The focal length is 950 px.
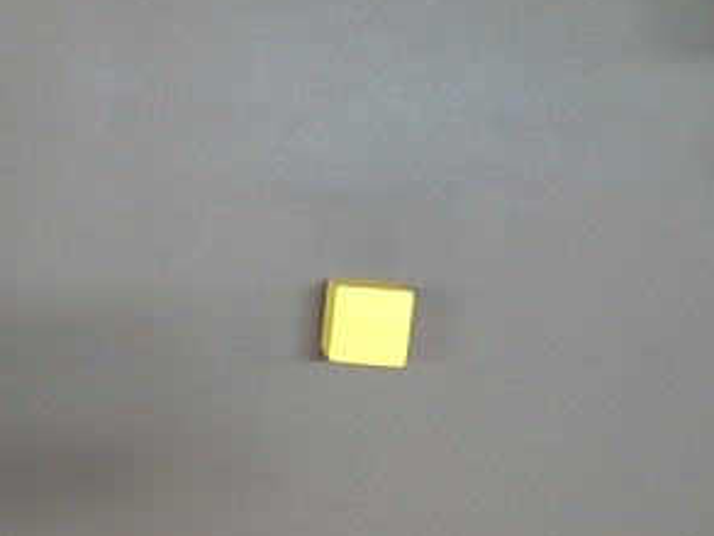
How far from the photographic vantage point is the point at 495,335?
0.672 m

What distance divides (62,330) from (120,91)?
164mm

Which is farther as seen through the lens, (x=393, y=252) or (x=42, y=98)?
(x=393, y=252)

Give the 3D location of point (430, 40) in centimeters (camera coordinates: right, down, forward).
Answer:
(4.5, -14.6, 64.5)

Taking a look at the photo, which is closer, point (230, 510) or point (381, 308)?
point (381, 308)

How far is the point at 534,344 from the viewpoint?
0.677m

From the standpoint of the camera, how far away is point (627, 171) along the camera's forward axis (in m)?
0.673

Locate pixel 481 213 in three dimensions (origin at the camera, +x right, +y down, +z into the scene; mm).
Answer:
(82, -35, 662)

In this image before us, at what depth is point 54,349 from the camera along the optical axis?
0.630m

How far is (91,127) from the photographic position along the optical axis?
62.0 cm

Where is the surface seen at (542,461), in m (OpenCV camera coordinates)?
(0.131, 0.140, 0.687)

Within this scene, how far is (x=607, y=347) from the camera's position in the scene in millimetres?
684

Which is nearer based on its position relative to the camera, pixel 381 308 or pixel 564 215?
pixel 381 308

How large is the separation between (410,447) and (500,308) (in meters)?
0.116

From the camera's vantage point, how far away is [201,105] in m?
0.629

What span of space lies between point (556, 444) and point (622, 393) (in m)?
0.058

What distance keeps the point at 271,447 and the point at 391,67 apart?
0.269m

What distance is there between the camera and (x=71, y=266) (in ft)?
2.056

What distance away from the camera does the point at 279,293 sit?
648 mm

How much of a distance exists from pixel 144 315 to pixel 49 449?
11.8 cm

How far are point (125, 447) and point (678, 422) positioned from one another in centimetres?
39.5
